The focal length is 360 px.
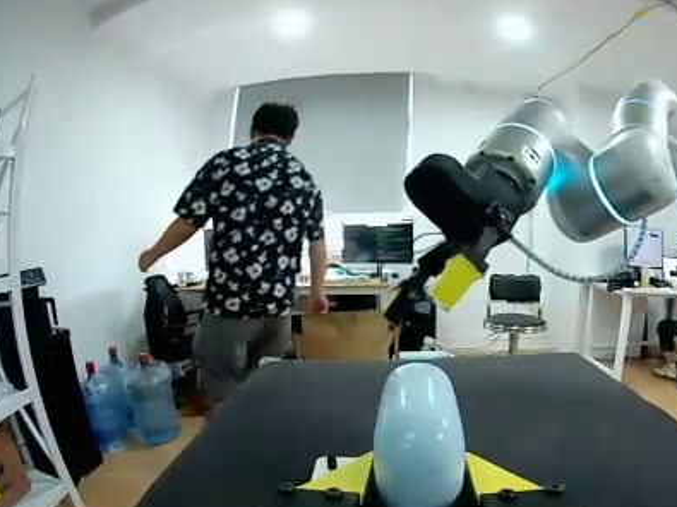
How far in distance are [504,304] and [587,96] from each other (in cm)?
208.6

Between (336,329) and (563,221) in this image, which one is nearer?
(563,221)

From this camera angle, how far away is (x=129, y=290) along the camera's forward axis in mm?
2222

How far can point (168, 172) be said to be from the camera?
2680mm

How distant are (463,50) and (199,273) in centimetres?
278.1

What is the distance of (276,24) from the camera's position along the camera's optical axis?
2.129 meters

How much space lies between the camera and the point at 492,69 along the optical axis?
2.544 metres

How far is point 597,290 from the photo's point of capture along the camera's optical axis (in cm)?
224.6

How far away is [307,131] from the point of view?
9.747 ft

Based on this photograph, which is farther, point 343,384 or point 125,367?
point 125,367

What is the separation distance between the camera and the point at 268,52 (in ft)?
8.221

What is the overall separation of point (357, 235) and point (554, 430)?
241.3 cm

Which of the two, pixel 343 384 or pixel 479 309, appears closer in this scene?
pixel 343 384

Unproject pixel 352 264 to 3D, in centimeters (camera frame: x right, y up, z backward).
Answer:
(10.3, -8.4, -273.0)

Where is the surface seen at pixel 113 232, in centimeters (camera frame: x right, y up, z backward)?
(-152.1, 21.5, -209.4)

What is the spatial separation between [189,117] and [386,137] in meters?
1.747

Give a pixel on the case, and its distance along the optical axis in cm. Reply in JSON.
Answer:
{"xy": [419, 451], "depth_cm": 7.3}

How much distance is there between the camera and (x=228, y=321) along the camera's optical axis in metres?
1.257
